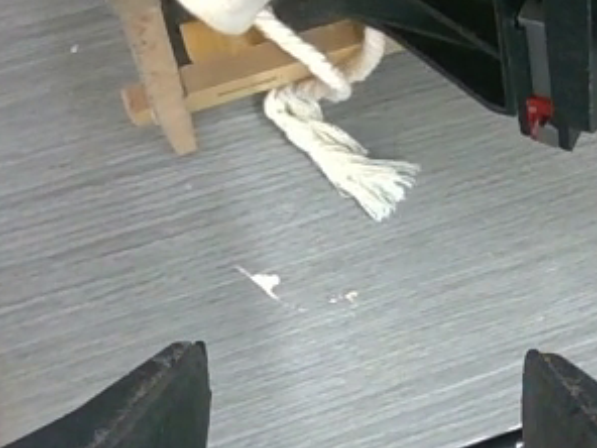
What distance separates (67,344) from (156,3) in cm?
19.5

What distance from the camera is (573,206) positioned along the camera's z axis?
1.317ft

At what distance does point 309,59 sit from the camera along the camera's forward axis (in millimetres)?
289

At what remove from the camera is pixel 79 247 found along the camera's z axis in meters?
0.381

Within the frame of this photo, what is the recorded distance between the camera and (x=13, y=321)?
0.379m

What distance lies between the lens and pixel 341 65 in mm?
311

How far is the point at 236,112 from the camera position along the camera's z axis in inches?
15.21

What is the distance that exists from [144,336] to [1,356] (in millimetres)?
60

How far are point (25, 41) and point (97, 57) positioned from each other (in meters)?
0.030

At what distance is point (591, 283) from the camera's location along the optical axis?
40.3 cm

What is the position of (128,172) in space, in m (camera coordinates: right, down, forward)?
(-0.072, -0.022, 0.382)

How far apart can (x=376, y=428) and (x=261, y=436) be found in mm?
52

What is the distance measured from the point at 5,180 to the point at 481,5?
0.232 meters

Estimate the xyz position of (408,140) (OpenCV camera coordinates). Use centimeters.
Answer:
(5.0, -3.8, 39.3)

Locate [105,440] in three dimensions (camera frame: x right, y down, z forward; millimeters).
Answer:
(-21, 24, 96)

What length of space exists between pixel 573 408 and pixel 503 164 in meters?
0.304

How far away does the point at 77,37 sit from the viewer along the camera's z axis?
1.246ft

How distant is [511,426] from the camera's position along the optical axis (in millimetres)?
400
